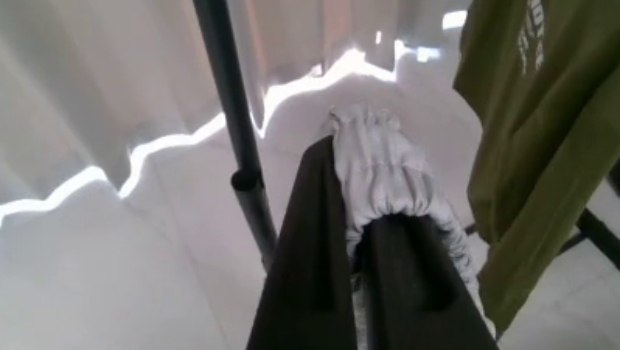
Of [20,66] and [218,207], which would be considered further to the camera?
[218,207]

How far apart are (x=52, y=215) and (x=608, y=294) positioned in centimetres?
137.1

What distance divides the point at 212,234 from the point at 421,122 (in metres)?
0.64

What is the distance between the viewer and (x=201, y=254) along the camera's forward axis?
124.2 cm

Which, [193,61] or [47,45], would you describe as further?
[193,61]

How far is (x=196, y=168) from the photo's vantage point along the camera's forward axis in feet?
4.54

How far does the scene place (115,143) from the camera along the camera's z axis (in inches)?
52.81

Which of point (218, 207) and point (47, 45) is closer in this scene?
point (47, 45)

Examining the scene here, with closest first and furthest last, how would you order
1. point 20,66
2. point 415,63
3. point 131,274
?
point 20,66 < point 131,274 < point 415,63

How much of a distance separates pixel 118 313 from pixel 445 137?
0.93 m

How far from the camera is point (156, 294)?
3.920ft

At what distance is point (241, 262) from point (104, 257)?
13.76 inches

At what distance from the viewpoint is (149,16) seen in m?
1.11

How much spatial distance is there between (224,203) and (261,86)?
36.4 cm

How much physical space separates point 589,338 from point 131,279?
1.04m

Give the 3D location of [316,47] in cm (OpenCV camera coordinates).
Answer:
(1.7, -36.0, 142.6)

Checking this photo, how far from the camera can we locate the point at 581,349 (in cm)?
106.8

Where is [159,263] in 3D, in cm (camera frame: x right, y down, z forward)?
(-37.0, 21.7, 123.7)

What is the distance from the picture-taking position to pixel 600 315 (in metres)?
1.10

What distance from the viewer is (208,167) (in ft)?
4.54

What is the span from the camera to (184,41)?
120.2 cm

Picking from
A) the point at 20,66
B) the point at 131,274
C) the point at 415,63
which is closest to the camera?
the point at 20,66

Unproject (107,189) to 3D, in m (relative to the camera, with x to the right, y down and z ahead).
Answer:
(-0.552, 0.038, 1.371)
